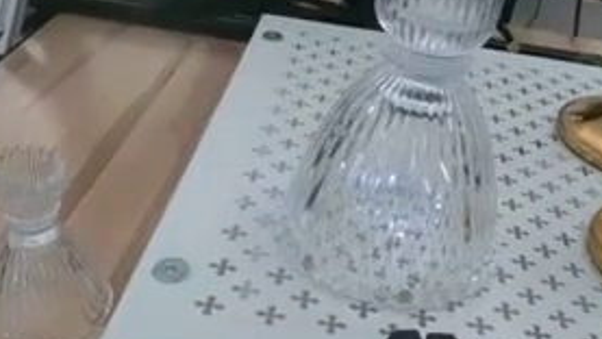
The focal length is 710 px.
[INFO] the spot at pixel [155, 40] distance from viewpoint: 69 centimeters
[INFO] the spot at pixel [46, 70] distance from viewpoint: 61 centimeters
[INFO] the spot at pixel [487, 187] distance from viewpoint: 20 centimeters
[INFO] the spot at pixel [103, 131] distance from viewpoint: 54 centimeters
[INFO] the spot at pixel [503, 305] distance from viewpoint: 19 centimeters
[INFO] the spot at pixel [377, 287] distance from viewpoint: 19 centimeters
